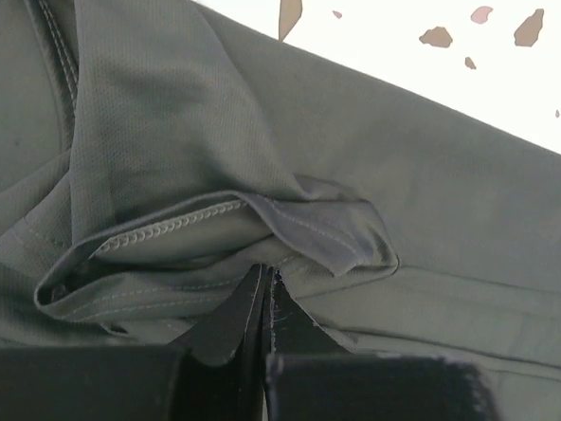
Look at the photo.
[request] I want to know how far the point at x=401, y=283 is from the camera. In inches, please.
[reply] 7.9 in
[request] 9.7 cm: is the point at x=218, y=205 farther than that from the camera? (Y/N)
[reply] Y
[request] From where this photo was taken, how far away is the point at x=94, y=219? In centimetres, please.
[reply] 14.7 cm
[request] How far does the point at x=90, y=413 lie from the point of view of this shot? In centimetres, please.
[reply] 3.0 cm
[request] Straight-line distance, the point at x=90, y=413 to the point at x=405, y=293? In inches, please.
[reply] 7.6 in
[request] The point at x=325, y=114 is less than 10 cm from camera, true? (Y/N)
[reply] N
